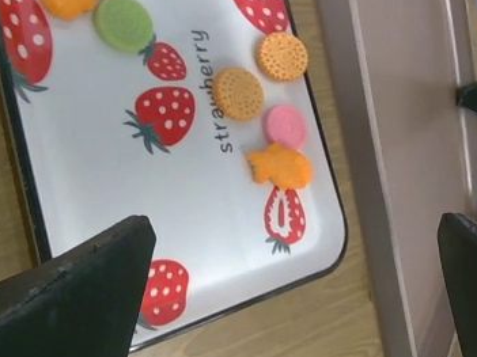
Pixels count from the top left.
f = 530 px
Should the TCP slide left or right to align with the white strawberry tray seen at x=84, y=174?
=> left
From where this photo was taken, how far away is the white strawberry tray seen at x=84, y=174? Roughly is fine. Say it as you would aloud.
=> thirty-six centimetres
